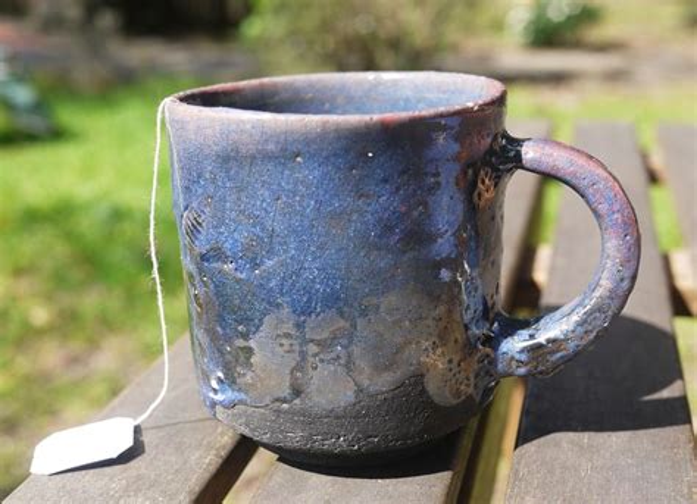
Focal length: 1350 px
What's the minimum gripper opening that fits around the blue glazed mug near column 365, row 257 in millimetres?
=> approx. 114 mm
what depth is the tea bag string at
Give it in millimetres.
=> approx. 373 mm
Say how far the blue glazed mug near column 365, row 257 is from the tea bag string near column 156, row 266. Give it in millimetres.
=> approx. 72 mm
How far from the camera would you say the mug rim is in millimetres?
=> approx. 324 mm
